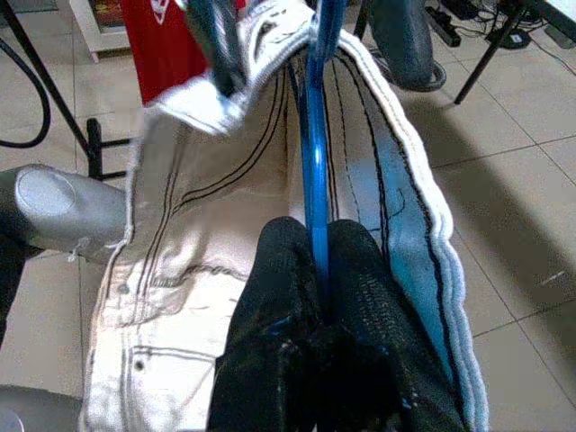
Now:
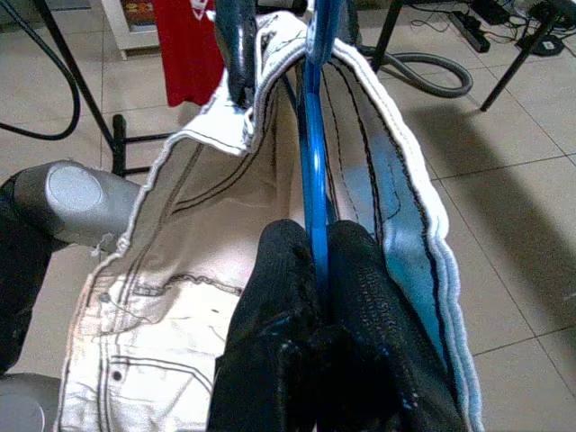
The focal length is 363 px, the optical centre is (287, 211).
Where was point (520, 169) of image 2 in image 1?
[495, 159]
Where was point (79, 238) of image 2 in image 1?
[53, 244]
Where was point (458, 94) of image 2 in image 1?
[432, 89]
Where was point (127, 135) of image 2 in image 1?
[102, 139]
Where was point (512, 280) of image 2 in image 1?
[492, 267]
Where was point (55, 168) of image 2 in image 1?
[24, 172]
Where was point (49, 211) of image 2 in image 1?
[21, 216]
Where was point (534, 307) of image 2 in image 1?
[513, 292]
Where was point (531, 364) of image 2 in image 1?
[513, 348]
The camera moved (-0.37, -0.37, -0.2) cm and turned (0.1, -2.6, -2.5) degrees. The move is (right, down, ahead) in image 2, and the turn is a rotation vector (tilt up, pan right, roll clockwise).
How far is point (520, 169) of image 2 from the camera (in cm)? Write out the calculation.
In image 1: (495, 159)
Lens distortion: small
With the camera's turn undone = (495, 159) rotated by (-0.1, 2.6, 2.5) degrees = (520, 168)
Disparity in y = 168 - 169 = -1 px, too small to triangulate
Depth by eye ≈ 117.8 cm
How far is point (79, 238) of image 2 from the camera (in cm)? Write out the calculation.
In image 1: (53, 244)
Lens distortion: small
With the camera's turn undone = (53, 244) rotated by (-0.1, 2.6, 2.5) degrees = (74, 234)
Disparity in x = 74 - 79 = -5 px, too small to triangulate
Depth by eye ≈ 37.5 cm
